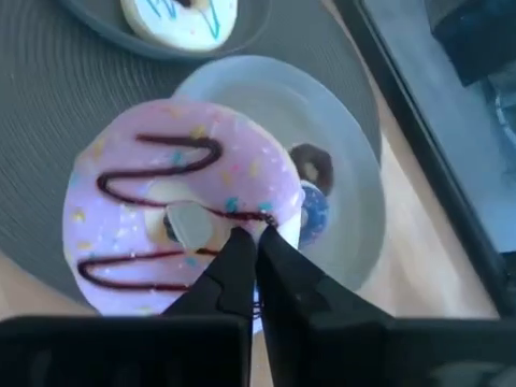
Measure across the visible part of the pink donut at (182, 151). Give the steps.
Physical span ≈ 8.0 cm
Opposite edges: (64, 250), (279, 144)
Span in pixels = sqrt((279 - 64)^2 + (250 - 144)^2) = 240 px
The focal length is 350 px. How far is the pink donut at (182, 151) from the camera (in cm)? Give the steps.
Distance from the camera = focal length * physical span / span in pixels = 350 * 8.0 / 240 = 11.7 cm
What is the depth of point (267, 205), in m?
0.107
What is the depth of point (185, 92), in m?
0.236
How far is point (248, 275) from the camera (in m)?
0.074
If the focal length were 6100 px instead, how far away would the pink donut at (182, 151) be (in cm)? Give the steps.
Distance from the camera = focal length * physical span / span in pixels = 6100 * 8.0 / 240 = 203.3 cm
